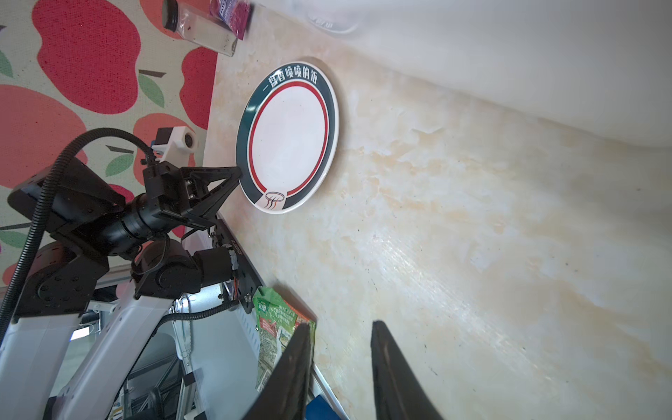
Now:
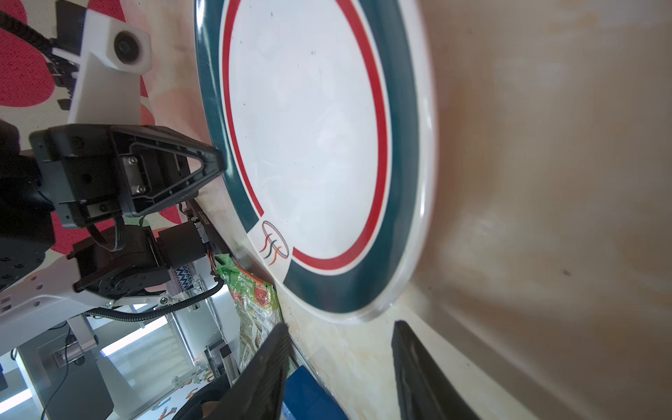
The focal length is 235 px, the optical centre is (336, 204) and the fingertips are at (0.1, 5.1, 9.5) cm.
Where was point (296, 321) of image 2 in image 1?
[331, 356]
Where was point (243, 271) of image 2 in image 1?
[283, 305]
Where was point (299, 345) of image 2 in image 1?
[324, 376]
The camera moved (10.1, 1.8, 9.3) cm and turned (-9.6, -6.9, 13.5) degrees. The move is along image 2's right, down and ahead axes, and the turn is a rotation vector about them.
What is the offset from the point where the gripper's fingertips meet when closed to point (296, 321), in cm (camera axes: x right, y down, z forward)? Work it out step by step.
Same point in image 1: (331, 356)
Lens distortion: small
With the camera's turn undone = (331, 356) rotated by (9.6, 6.9, -13.5) degrees = (387, 301)
Disparity in x = 387 - 296 = 91 px
Pixels from centre = 387 - 336 = 51 px
Depth = (focal length * move right - pixels from centre * move ahead) / disparity = (235 * 10.1 - 51 * 9.3) / 91 = (2373.5 - 474.3) / 91 = 1899.2 / 91 = 20.9 cm
Right of the camera ≈ -3.5 cm
Down from the camera ≈ 9.7 cm
From the fingertips = (right, down, depth) - fingertips = (-3.5, 9.7, 20.9) - (0.1, 5.1, 9.5) = (-3.6, 4.6, 11.4) cm
Between the fingers? no
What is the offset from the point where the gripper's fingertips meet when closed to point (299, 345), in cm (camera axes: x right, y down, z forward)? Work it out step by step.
Same point in image 1: (324, 376)
Lens distortion: small
With the camera's turn undone = (324, 376) rotated by (9.6, 6.9, -13.5) degrees = (385, 318)
Disparity in x = 385 - 299 = 86 px
Pixels from centre = 385 - 336 = 49 px
Depth = (focal length * move right - pixels from centre * move ahead) / disparity = (235 * 10.1 - 49 * 9.3) / 86 = (2373.5 - 455.7) / 86 = 1917.8 / 86 = 22.3 cm
Right of the camera ≈ -3.5 cm
Down from the camera ≈ 12.6 cm
From the fingertips = (right, down, depth) - fingertips = (-3.5, 12.6, 22.3) - (0.1, 5.1, 9.5) = (-3.6, 7.5, 12.8) cm
Between the fingers? no
